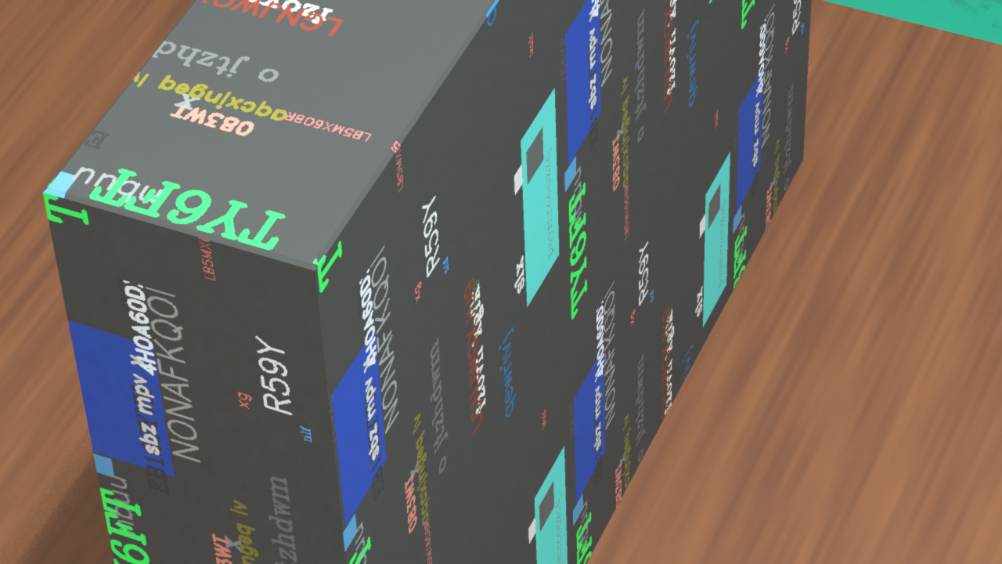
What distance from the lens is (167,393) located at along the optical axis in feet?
1.859

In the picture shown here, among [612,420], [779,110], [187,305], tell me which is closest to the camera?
[187,305]

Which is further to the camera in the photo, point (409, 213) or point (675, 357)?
point (675, 357)

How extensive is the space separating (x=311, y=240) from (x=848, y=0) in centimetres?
189.2

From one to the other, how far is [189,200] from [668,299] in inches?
9.42

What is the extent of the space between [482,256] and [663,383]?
0.568 ft

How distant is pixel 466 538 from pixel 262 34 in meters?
0.136

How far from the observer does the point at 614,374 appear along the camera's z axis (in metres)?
0.725

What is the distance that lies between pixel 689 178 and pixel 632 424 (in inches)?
2.56

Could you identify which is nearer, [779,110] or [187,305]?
[187,305]

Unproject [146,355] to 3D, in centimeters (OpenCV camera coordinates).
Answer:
(-6.7, 1.4, 56.1)

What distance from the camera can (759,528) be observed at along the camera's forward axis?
755 millimetres

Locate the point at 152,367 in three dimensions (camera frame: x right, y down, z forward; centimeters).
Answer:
(-6.6, 1.6, 56.3)

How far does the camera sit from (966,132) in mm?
860

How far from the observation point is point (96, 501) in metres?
0.769

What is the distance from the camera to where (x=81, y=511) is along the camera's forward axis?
2.515ft

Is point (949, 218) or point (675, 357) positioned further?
point (949, 218)

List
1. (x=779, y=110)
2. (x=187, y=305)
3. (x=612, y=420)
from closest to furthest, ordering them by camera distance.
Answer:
(x=187, y=305) → (x=612, y=420) → (x=779, y=110)

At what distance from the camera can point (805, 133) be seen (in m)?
0.862

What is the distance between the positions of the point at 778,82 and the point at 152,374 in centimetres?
28.5

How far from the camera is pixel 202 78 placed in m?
0.561

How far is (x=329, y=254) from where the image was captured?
0.528m

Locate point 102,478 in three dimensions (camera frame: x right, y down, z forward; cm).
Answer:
(-8.0, 3.9, 59.5)
